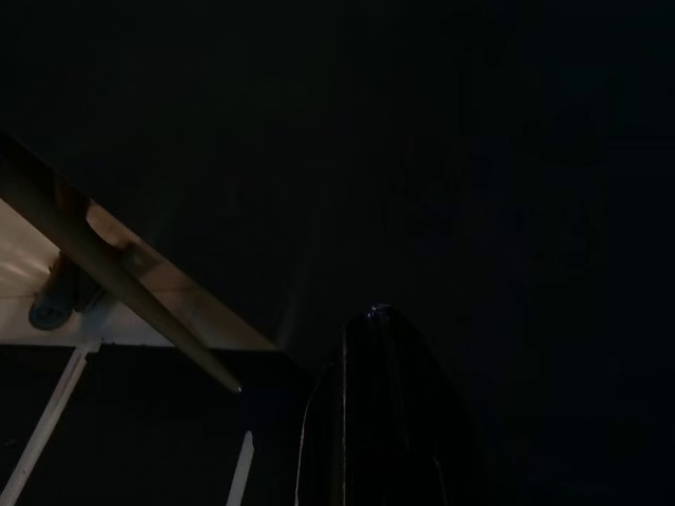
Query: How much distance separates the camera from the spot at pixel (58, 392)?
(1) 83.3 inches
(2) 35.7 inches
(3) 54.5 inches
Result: (2)
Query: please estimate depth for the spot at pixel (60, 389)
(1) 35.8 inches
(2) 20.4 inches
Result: (1)
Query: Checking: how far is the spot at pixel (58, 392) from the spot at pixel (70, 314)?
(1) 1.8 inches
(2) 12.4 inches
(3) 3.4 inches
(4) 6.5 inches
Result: (4)
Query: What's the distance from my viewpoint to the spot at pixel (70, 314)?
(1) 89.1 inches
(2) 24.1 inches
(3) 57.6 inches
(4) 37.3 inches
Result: (4)
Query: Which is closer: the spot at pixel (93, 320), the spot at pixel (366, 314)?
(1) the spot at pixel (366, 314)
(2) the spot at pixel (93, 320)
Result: (1)
